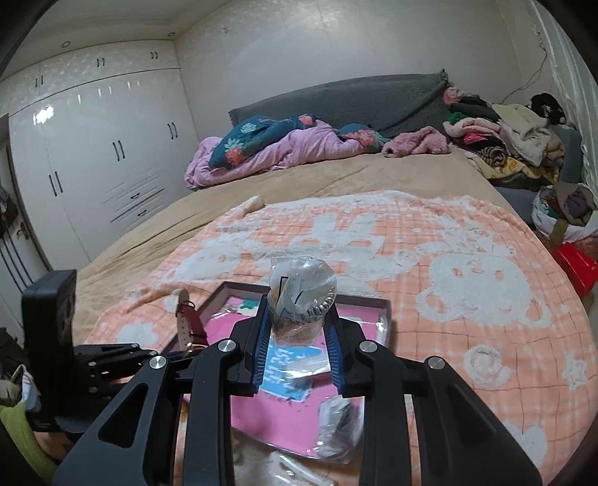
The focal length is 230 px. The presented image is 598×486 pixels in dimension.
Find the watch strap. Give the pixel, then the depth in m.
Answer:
(187,322), 0.196 m

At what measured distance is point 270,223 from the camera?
2.312 ft

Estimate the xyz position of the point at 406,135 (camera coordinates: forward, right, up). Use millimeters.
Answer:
(1225, 700, 707)

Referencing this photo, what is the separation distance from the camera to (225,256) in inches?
22.95

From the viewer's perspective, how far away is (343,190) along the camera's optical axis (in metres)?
0.847

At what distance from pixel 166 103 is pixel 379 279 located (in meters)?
3.026

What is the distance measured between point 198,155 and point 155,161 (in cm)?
93.7

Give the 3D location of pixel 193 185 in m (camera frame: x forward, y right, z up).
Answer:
(1.645, -0.824, 0.477)

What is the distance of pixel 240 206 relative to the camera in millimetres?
870

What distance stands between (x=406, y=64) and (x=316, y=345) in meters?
2.226

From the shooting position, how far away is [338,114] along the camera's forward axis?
173.3 cm

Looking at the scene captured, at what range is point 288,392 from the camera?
0.245 m

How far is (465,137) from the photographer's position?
1.065 meters

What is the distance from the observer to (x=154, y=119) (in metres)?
1.977

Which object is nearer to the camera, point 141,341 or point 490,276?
point 490,276

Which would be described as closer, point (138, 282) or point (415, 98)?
point (138, 282)

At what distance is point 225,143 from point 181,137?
149.4 centimetres

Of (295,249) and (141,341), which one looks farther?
(295,249)

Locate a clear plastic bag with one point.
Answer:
(303, 290)
